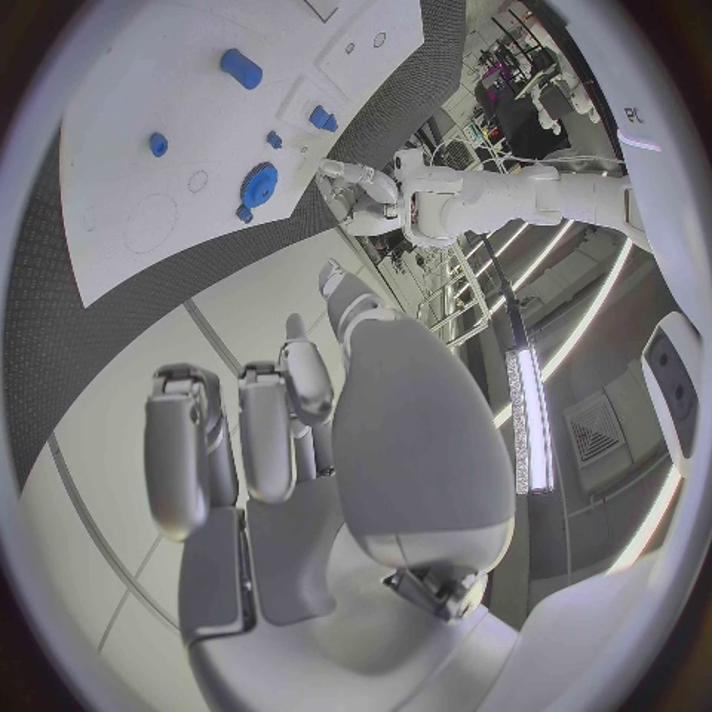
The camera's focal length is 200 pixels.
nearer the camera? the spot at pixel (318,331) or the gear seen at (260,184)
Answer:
The nearer one is the gear seen at (260,184).
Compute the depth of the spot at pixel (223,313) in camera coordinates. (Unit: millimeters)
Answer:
Depth: 995 mm.
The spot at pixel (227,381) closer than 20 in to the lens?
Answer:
No.
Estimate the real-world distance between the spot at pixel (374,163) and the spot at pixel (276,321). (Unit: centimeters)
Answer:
Estimated: 89.9 cm.
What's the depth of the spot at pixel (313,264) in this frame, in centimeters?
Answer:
I'd say 131.9 cm.
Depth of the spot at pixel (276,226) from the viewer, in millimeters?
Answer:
391 mm, roughly.
